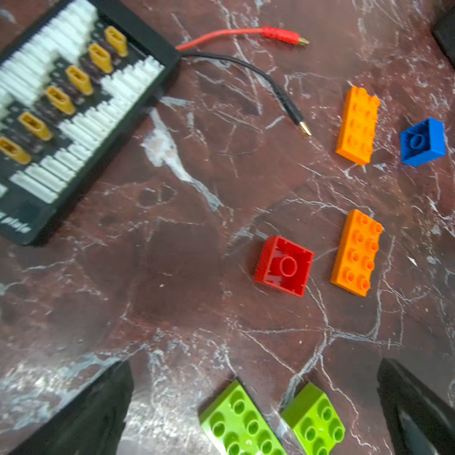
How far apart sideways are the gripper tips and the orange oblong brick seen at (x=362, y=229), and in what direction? Right 9.5 cm
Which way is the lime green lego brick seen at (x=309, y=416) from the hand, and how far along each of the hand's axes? Right 3.8 cm, down 9.8 cm, forward 3.8 cm
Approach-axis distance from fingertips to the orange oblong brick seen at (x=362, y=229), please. 13.5 cm
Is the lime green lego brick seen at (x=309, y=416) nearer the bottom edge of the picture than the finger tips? Yes
